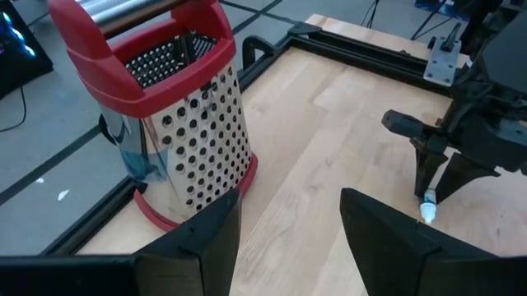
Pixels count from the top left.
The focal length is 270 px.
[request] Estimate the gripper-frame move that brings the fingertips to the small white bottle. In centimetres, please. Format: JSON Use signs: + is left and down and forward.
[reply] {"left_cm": -19.9, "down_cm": 12.5, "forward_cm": 19.9}
